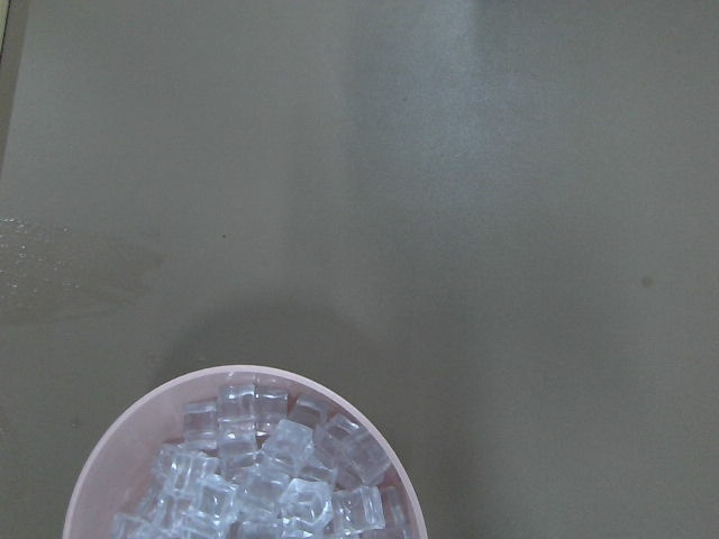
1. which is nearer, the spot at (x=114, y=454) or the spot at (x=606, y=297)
The spot at (x=114, y=454).
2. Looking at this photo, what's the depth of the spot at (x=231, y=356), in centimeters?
About 38.6 cm.
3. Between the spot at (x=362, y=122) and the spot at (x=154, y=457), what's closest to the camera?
The spot at (x=154, y=457).
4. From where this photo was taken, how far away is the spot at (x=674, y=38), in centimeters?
About 37.1 cm.
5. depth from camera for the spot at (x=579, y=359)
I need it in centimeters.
About 34.7 cm.
